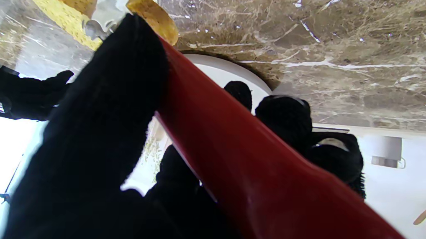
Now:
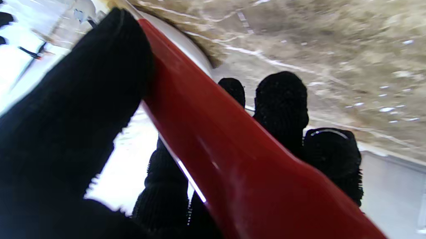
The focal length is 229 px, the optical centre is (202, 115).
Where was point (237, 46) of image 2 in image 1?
[300, 61]
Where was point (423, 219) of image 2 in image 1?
out of view
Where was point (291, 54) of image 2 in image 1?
[371, 52]
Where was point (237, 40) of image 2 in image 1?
[300, 54]
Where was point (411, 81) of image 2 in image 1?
out of view
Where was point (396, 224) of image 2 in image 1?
out of view
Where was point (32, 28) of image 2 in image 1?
hidden
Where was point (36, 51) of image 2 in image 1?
hidden
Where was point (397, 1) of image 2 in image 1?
out of view
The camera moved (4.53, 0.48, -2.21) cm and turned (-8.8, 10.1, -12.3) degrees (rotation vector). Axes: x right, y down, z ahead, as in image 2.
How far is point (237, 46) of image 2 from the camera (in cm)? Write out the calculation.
In image 1: (300, 61)
Lens distortion: small
With the camera's turn undone = (300, 61) rotated by (8.8, -10.1, 12.3) degrees = (271, 45)
Parallax in x = 271 - 237 = 34 px
Pixels from centre = 271 - 202 = 69 px
Depth = (focal length · move right - pixels from centre · move ahead) / parallax = (229 · 4.53 - 69 · (-2.21)) / 34 = (1037.37 - (-152.49)) / 34 = 1189.86 / 34 = 35.0 cm
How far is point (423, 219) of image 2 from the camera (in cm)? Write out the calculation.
In image 1: out of view, so can't triangulate
Estimated depth ≈ 45.4 cm
